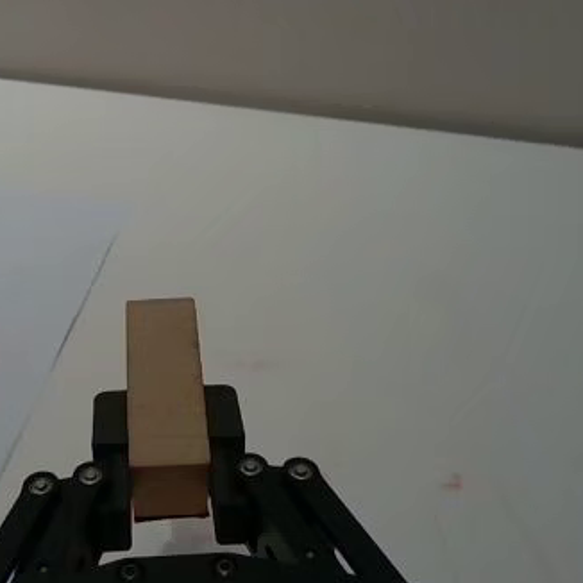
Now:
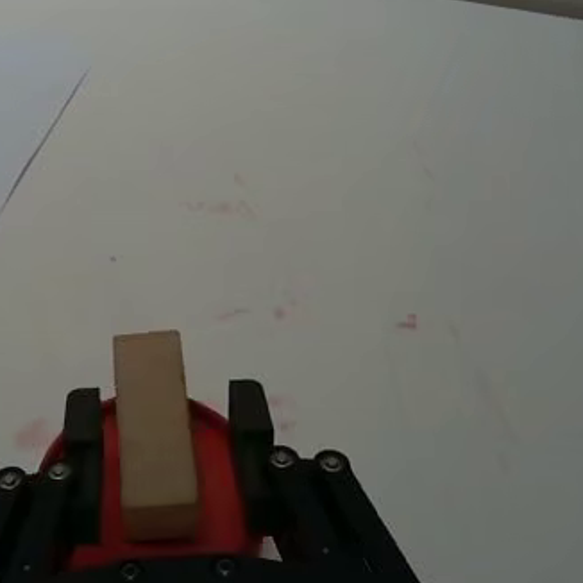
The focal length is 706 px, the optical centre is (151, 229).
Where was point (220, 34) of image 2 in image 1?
[245, 183]
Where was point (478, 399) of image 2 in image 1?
[531, 566]
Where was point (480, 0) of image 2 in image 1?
[490, 133]
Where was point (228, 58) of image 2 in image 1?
[253, 207]
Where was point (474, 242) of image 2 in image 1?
[510, 392]
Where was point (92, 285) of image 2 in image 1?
hidden
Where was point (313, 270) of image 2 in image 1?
[355, 430]
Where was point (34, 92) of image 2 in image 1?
[72, 251]
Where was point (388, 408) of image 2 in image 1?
[443, 579]
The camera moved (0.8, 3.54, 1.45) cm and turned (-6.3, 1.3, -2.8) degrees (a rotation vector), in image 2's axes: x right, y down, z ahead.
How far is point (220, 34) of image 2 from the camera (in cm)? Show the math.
In image 1: (245, 183)
Lens distortion: small
With the camera's turn undone = (245, 183) rotated by (6.3, -1.3, 2.8) degrees = (234, 109)
Shift in y = 109 - 34 = 75 px
Pixels from centre = 109 - 229 = -120 px
Depth = (focal length * move down - pixels from centre * move ahead) / shift = (706 * 3.54 - (-120) * 1.45) / 75 = (2499.24 - (-174)) / 75 = 2673.24 / 75 = 35.6 cm
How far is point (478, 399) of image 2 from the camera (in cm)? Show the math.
In image 1: (531, 566)
Lens distortion: small
With the camera's turn undone = (531, 566) rotated by (6.3, -1.3, 2.8) degrees = (480, 488)
Shift in y = 488 - 399 = 89 px
Pixels from centre = 488 - 229 = 259 px
Depth = (focal length * move down - pixels from centre * move ahead) / shift = (706 * 3.54 - 259 * 1.45) / 89 = (2499.24 - 375.55) / 89 = 2123.69 / 89 = 23.9 cm
